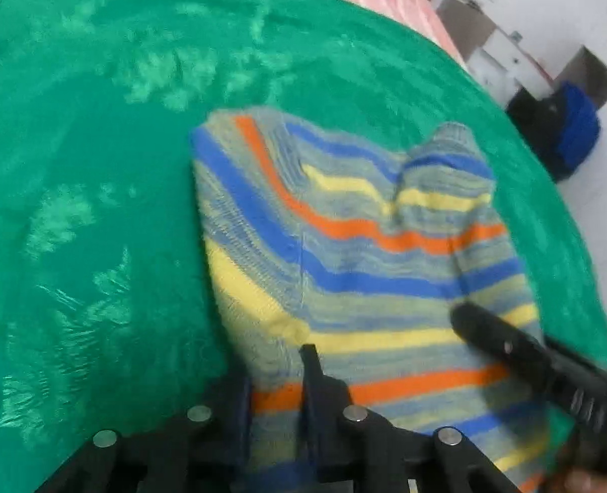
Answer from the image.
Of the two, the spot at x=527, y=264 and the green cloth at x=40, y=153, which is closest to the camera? the green cloth at x=40, y=153
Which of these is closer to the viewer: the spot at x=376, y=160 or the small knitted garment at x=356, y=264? the small knitted garment at x=356, y=264
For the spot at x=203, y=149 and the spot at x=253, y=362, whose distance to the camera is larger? the spot at x=203, y=149
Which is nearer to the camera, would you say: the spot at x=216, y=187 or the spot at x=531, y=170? the spot at x=216, y=187
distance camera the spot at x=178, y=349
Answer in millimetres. 83 mm
